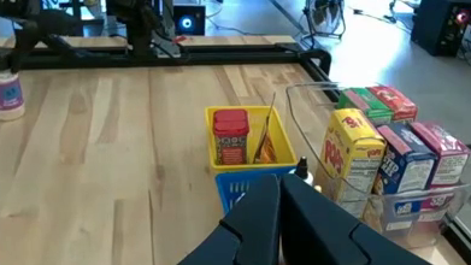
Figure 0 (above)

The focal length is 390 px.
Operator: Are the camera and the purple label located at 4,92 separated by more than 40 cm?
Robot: yes
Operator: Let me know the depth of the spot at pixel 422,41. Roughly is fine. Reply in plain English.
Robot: The distance between the camera and the spot at pixel 422,41 comes out to 328 cm.
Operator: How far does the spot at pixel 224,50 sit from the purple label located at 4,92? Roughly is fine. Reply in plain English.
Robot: As the crow flies, the purple label located at 4,92 to the spot at pixel 224,50 is 47 cm.
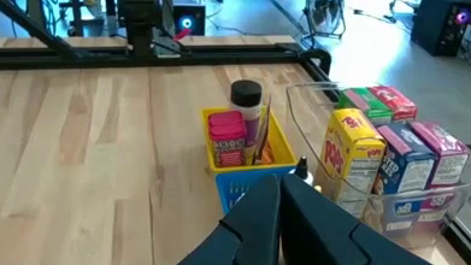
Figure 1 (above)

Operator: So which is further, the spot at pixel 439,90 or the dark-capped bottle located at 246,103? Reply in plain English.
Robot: Of the spot at pixel 439,90 and the dark-capped bottle located at 246,103, the more distant from the viewpoint is the spot at pixel 439,90.
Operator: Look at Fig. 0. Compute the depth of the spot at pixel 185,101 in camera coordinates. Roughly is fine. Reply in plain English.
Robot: From where the picture was taken, the spot at pixel 185,101 is about 74 cm away.
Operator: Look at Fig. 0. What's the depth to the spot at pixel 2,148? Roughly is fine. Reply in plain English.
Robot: The spot at pixel 2,148 sits 58 cm from the camera.
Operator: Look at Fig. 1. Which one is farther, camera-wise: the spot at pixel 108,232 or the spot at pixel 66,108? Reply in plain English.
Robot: As for the spot at pixel 108,232 and the spot at pixel 66,108, the farther away is the spot at pixel 66,108.
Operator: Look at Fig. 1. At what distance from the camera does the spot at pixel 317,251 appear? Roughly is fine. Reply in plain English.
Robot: Along the camera's viewing axis, the spot at pixel 317,251 is 7 cm out.
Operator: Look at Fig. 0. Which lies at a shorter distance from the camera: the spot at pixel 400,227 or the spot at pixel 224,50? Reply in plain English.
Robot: In the comparison between the spot at pixel 400,227 and the spot at pixel 224,50, the closer to the camera is the spot at pixel 400,227.
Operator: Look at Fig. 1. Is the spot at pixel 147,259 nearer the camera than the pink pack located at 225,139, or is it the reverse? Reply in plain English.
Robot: Between the spot at pixel 147,259 and the pink pack located at 225,139, the one closer to the camera is the spot at pixel 147,259.
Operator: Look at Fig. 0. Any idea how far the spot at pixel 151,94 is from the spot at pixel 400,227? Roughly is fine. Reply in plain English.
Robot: Between the spot at pixel 151,94 and the spot at pixel 400,227, the distance is 50 cm.
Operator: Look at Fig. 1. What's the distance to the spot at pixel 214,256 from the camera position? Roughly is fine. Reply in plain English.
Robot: In camera coordinates, the spot at pixel 214,256 has a depth of 6 cm.
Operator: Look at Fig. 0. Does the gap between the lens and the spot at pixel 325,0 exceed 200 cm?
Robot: yes
